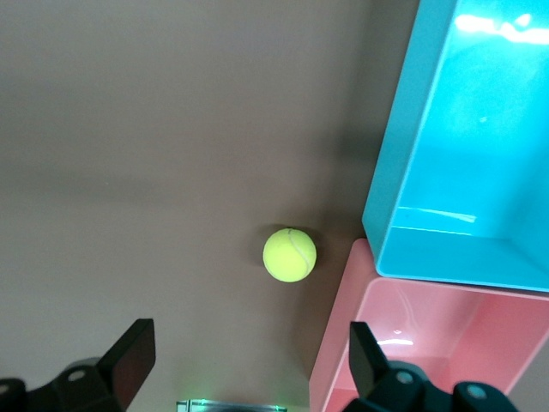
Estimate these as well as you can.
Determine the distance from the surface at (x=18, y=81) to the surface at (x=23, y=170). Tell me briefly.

Estimated: 10 cm.

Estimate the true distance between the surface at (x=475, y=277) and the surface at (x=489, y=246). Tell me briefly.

Somewhere around 9 cm.

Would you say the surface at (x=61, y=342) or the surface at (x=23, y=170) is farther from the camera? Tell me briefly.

The surface at (x=61, y=342).

